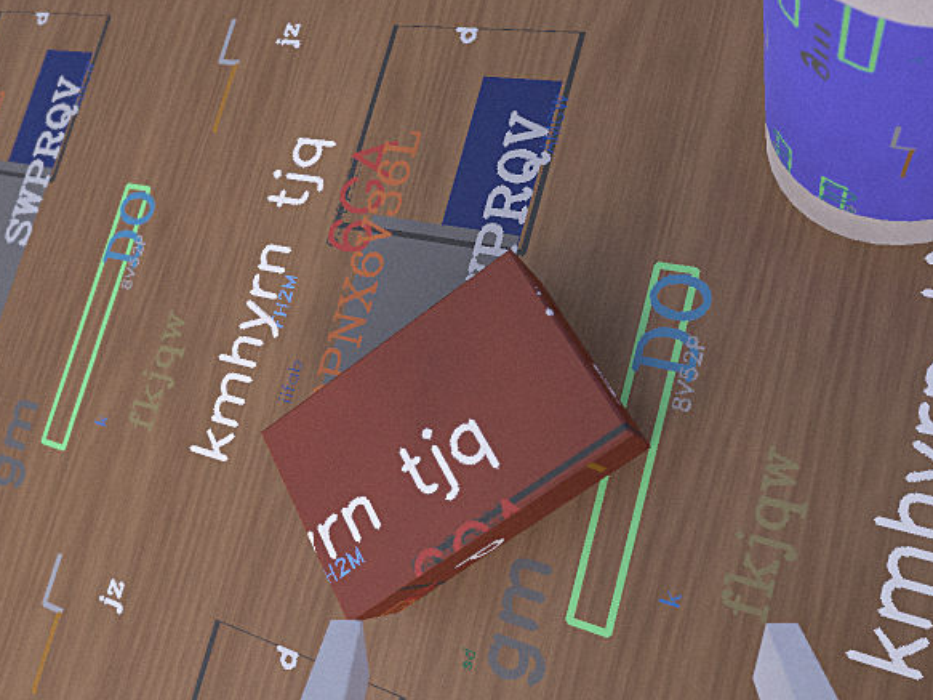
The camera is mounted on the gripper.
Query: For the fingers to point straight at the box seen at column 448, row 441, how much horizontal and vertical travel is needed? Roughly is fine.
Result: 25 millimeters to the left and 11 millimeters up should do it.
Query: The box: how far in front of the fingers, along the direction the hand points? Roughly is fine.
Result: The box is 52 millimeters ahead.
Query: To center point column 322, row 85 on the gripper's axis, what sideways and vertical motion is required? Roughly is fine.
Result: 73 millimeters to the left and 73 millimeters up in the gripper's own frame.
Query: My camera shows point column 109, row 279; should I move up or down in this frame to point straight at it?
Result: Up, as the camera sees it.
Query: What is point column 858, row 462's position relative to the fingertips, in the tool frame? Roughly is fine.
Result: You'd move 71 millimeters to the right, 10 millimeters up and 46 millimeters forward.
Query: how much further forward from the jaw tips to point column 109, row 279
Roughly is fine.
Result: It's 150 millimeters.
